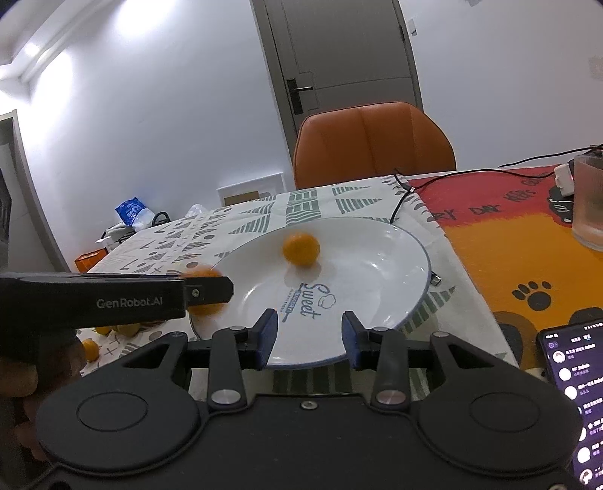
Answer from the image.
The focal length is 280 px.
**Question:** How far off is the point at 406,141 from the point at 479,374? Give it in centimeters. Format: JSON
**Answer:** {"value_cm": 83.5}

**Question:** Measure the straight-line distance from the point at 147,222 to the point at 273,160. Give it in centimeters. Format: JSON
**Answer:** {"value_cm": 101.0}

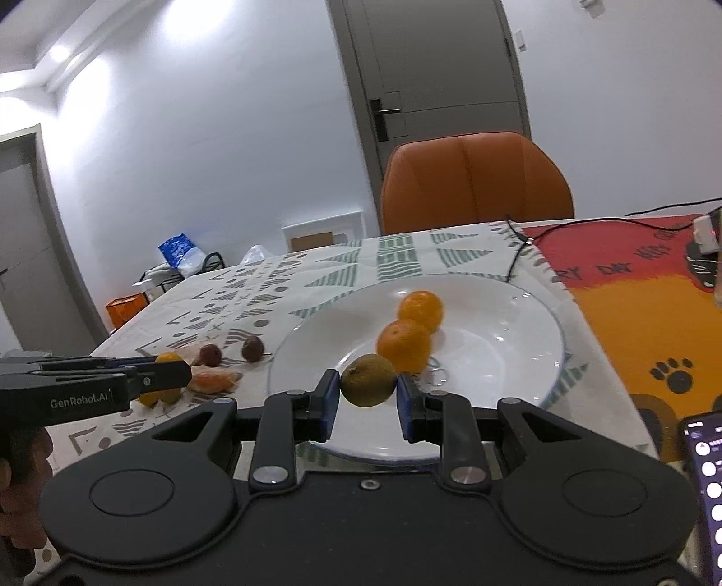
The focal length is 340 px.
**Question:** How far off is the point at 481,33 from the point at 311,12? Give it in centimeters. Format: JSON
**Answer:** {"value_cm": 89.9}

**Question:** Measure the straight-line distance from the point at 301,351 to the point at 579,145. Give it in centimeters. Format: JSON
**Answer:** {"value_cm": 131.3}

